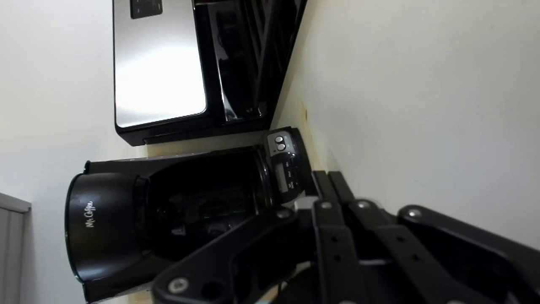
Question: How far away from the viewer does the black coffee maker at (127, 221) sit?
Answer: 15.5 in.

